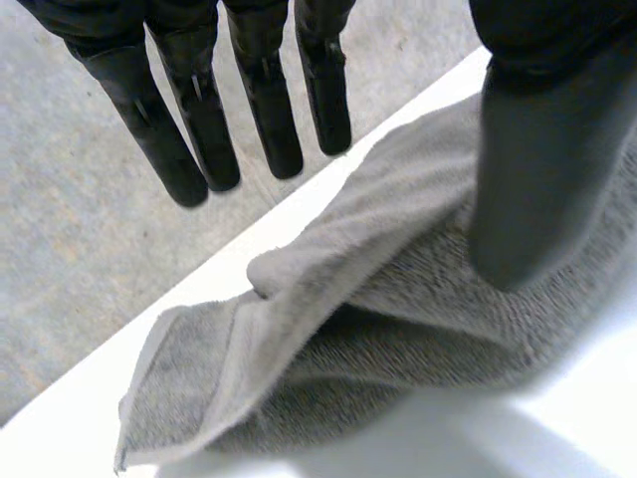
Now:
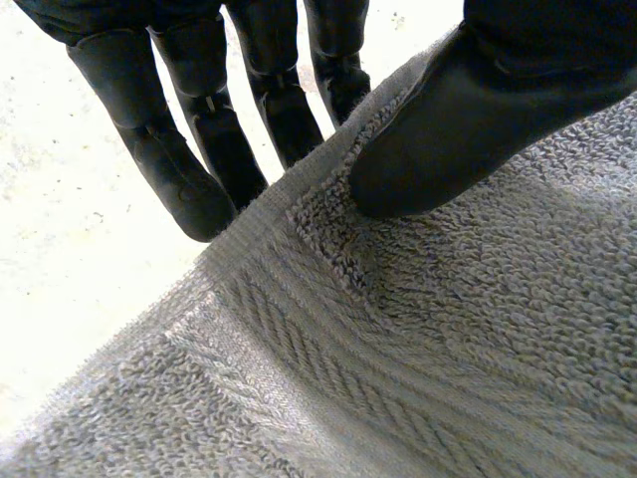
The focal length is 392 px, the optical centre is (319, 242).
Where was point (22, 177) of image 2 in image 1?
[28, 193]
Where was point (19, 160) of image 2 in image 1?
[28, 181]
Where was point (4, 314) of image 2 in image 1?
out of view
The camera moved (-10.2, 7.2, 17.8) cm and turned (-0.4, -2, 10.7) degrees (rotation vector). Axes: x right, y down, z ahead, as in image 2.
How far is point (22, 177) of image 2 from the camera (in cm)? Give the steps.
In image 1: (28, 193)
Lens distortion: small
With the camera's turn undone = (28, 193) rotated by (0.4, 2, -10.7) degrees = (44, 244)
Shift in y = 244 - 177 = 67 px
Pixels from centre = 244 - 242 = 2 px
Depth = (focal length * move down - pixels from centre * move ahead) / shift = (392 * 7.2 - 2 * 17.8) / 67 = (2822.4 - 35.6) / 67 = 2786.8 / 67 = 41.6 cm
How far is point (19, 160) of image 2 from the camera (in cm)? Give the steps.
In image 1: (28, 181)
Lens distortion: small
With the camera's turn undone = (28, 181) rotated by (0.4, 2, -10.7) degrees = (42, 232)
Shift in y = 232 - 160 = 72 px
Pixels from centre = 232 - 242 = -10 px
Depth = (focal length * move down - pixels from centre * move ahead) / shift = (392 * 7.2 - (-10) * 17.8) / 72 = (2822.4 - (-178)) / 72 = 3000.4 / 72 = 41.7 cm
